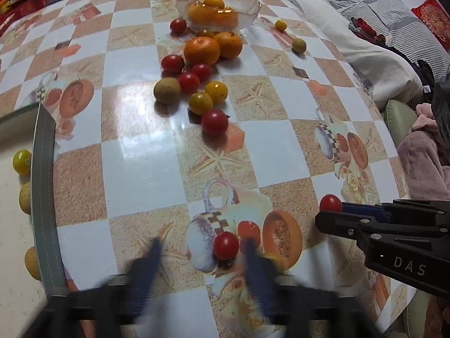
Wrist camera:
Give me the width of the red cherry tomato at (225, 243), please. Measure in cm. ~1.8 centimeters
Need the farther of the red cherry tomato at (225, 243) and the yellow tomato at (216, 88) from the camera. The yellow tomato
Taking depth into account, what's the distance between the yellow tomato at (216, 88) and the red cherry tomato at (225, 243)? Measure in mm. ~135 millimeters
